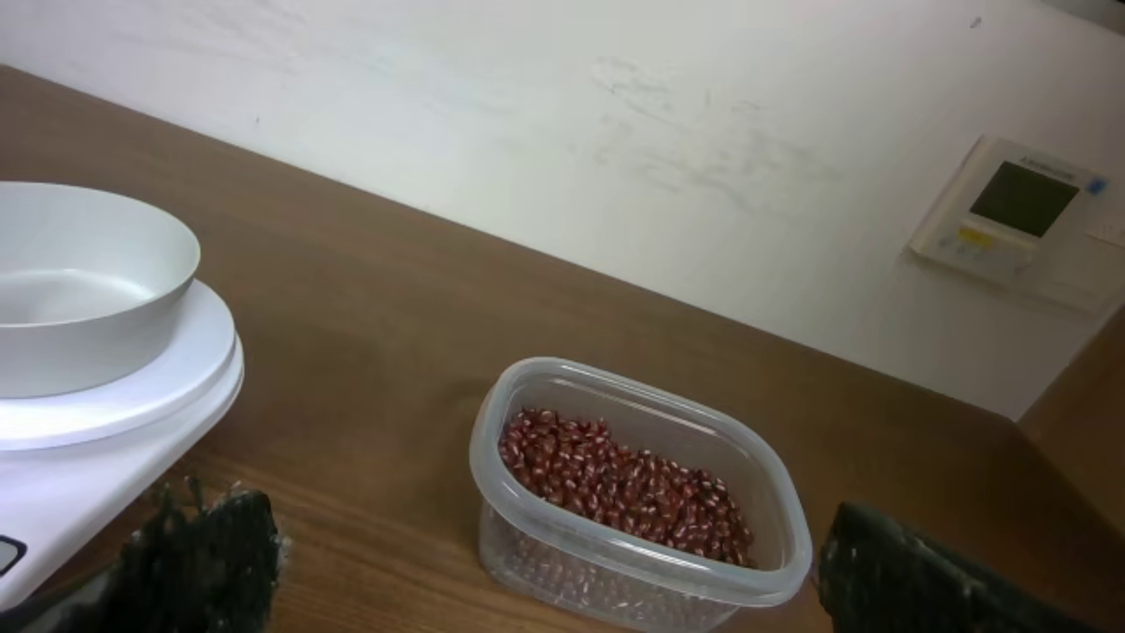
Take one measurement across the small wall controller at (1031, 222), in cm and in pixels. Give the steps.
Actual span ≈ 12.9 cm
Opposite edges: (1008, 287), (1056, 158)
Apparent span = √((1056 - 1008)² + (287 - 158)²) = 138 px
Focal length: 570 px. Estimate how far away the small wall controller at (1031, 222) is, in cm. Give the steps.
Distance from the camera = focal length × actual span / apparent span = 570 × 12.9 / 138 = 53.3 cm
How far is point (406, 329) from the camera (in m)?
0.43
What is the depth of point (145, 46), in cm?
56.8
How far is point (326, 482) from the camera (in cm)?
29.0
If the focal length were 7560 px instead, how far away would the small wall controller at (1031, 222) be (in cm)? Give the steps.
Distance from the camera = focal length × actual span / apparent span = 7560 × 12.9 / 138 = 706.7 cm
